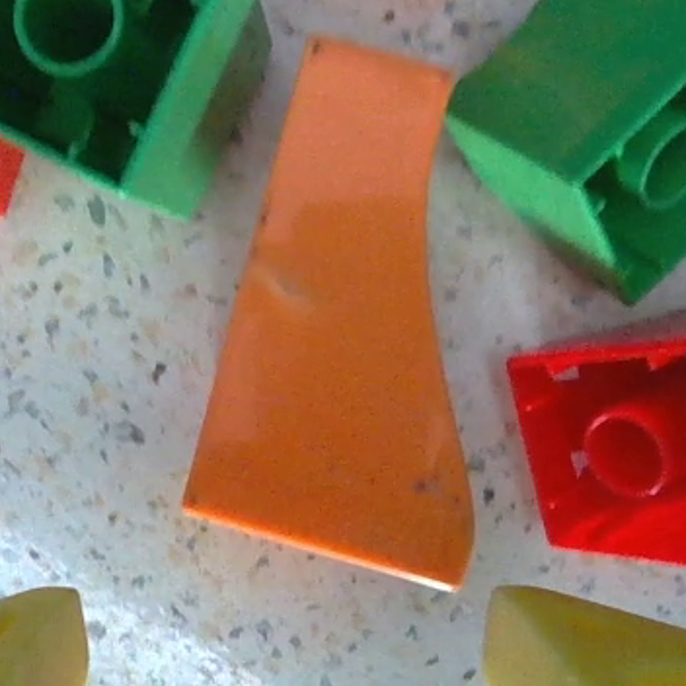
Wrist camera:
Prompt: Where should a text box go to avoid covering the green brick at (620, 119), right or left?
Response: Left.

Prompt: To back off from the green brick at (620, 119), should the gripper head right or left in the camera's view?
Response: Left.

